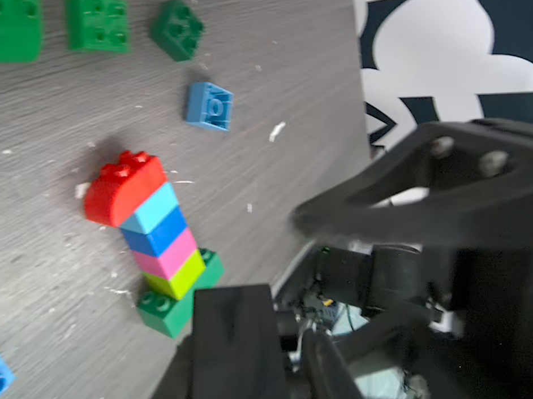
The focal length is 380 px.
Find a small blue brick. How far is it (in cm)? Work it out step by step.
Location: (207, 100)
Edges: (207, 128), (212, 84)
Size in the image = sqrt((212 - 207)^2 + (128 - 84)^2) = 44 px
Real size ≈ 3.5 cm
Distance = focal length * real size / size in the image = 380 * 3.5 / 44 = 30.2 cm
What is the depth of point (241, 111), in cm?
38.3
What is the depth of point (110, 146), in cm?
26.1
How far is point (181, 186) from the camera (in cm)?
31.8
